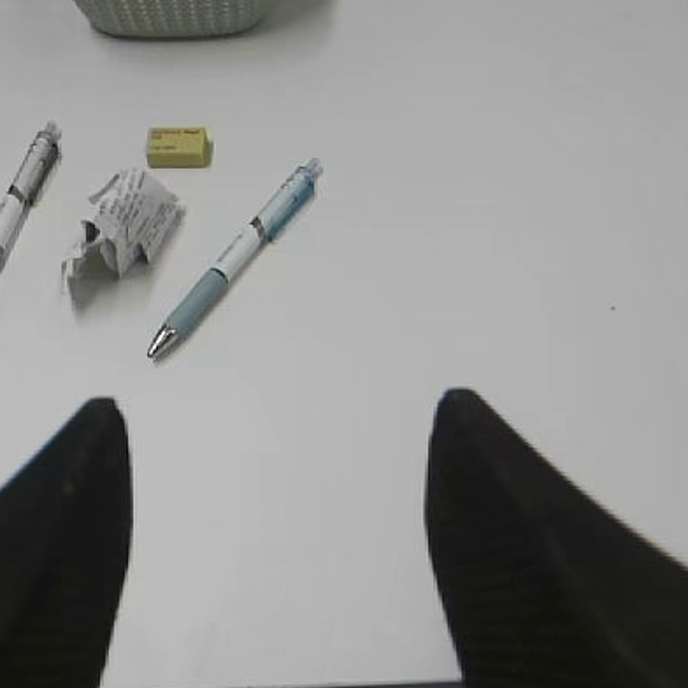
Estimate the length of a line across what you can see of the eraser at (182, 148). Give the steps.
Physical size ≈ 3.4 cm
Opposite edges: (148, 148), (209, 148)
Apparent size = 209 - 148 = 61 px
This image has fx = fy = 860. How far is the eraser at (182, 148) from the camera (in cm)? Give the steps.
Depth = focal length × physical size / apparent size = 860 × 3.4 / 61 = 47.9 cm
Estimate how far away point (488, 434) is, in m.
0.103
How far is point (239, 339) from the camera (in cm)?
40.2
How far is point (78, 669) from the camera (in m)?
0.096
